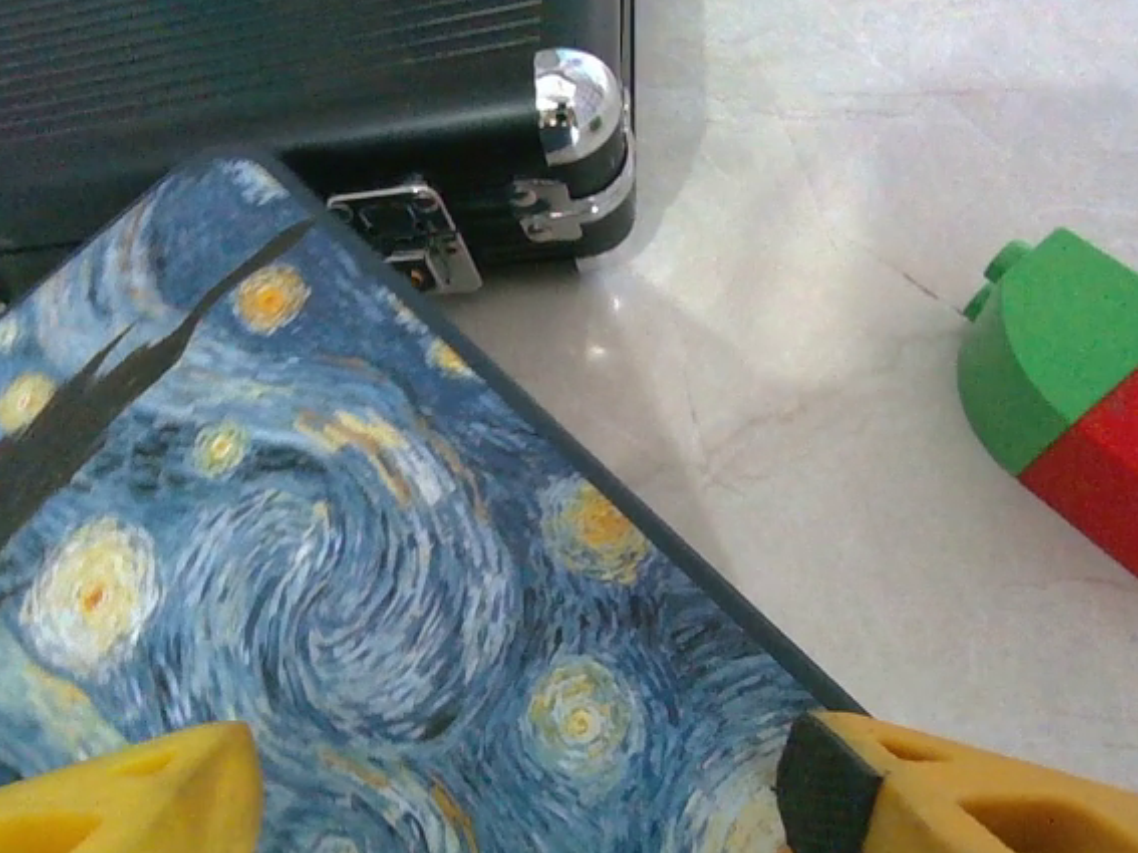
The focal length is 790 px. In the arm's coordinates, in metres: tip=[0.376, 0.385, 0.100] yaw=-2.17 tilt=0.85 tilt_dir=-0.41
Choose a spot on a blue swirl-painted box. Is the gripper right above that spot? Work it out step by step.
Blue swirl-painted box: pixel (316, 532)
Going straight down, the gripper lands at: (541, 764)
Gap right in the image ≈ -0.033 m
Gap up in the image ≈ 0.033 m
Image right, in the arm's axes = (cos(yaw), sin(yaw)) = (cos(-2.17), sin(-2.17)) = (-0.564, -0.826)
Image up, in the arm's axes = (-sin(yaw), cos(yaw)) = (0.826, -0.564)
Move = gap right · image right + gap up · image up = -0.033 · (-0.564, -0.826) + 0.033 · (0.826, -0.564) = (0.046, 0.009) m
Target = tip + move = (0.376, 0.385) + (0.046, 0.009) = (0.422, 0.394) m
Distance to move = √(0.046² + 0.009²) = 0.047 m
Lined up (within 0.02 m)? 0.047 ≥ 0.02, so no
